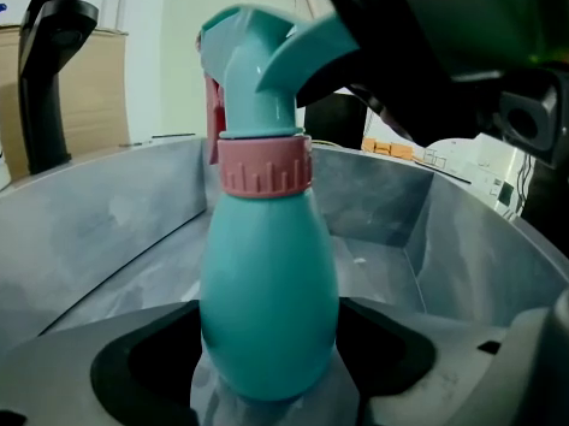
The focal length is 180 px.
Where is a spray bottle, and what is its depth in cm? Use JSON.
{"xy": [270, 301], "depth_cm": 5.2}
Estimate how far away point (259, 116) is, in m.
0.047
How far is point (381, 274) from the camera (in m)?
0.200
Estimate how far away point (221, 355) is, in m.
0.063
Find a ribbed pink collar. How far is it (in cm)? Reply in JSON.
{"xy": [264, 167], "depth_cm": 4.8}
